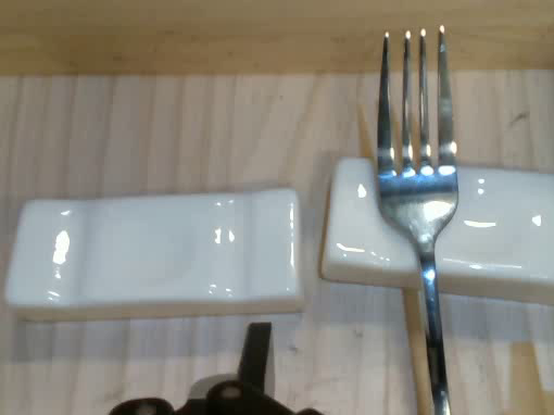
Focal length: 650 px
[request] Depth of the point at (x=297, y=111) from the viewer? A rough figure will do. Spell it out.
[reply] Ten inches.
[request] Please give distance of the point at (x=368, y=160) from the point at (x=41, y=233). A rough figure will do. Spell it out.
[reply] Five inches.
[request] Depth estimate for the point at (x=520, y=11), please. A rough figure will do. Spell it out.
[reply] Nine inches.
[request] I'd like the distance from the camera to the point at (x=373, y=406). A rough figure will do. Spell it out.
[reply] Nine inches.
